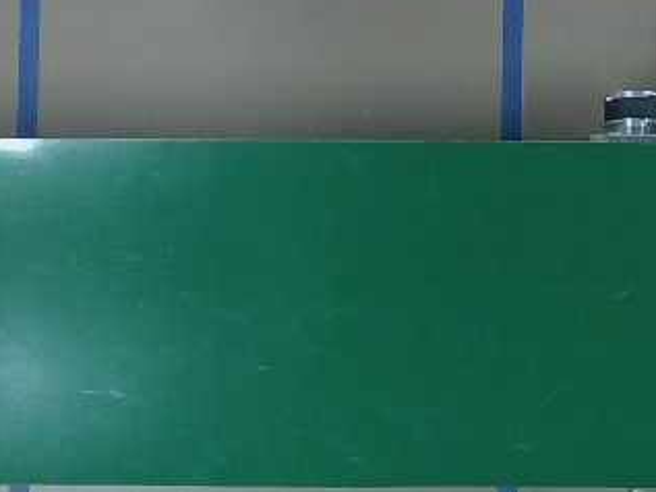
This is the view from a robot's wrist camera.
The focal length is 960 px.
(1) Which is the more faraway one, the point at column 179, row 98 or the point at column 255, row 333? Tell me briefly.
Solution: The point at column 179, row 98 is deeper.
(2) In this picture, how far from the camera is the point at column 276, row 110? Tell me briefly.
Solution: 48.6 centimeters or so.
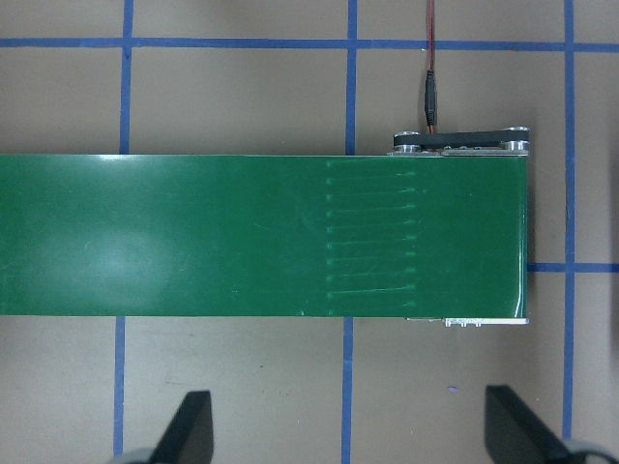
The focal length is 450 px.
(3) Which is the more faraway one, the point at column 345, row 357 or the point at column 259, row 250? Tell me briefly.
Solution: The point at column 345, row 357 is deeper.
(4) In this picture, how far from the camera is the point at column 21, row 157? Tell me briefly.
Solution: 40.9 centimeters or so.
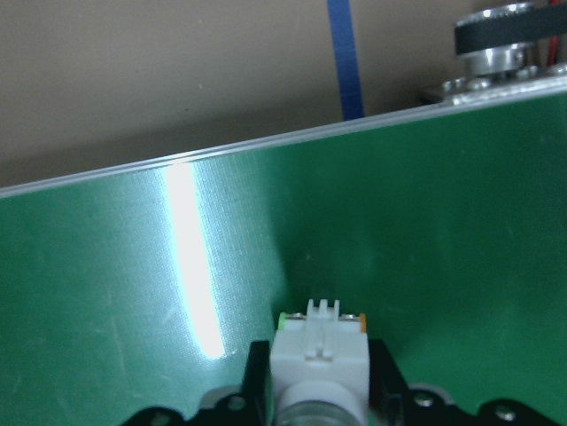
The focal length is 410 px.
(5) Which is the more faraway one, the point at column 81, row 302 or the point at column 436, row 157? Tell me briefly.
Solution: The point at column 81, row 302 is deeper.
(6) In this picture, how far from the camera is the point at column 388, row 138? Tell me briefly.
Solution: 13.6 centimeters or so.
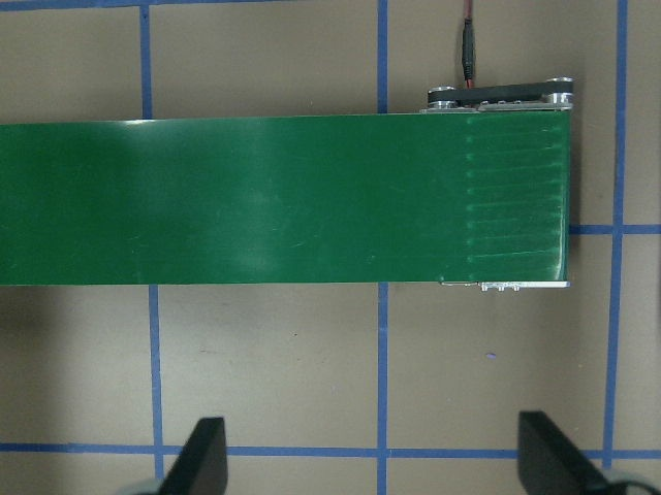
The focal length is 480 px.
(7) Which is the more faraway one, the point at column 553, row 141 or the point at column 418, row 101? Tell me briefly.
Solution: The point at column 418, row 101 is deeper.
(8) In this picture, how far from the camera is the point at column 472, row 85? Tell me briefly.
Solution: 47.4 centimeters or so.
